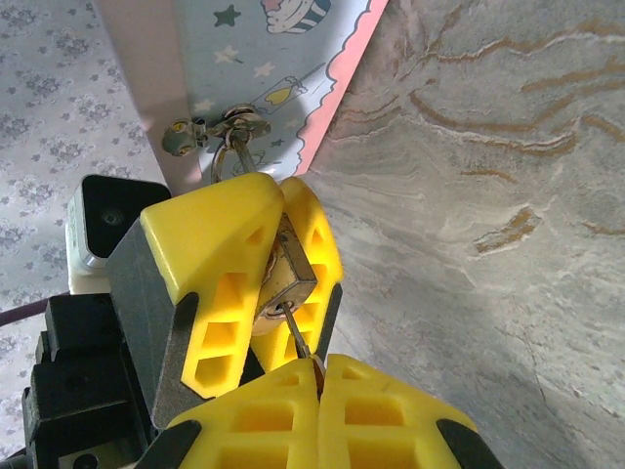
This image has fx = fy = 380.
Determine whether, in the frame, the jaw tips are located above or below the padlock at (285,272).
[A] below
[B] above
A
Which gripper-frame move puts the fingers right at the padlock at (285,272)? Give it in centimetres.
left: 0.9 cm, up: 1.6 cm, forward: 2.4 cm
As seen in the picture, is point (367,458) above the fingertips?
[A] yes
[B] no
B
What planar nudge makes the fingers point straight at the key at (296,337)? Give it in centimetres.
left: 0.6 cm, up: 0.0 cm
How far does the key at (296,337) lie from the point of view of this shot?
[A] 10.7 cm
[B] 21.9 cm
A
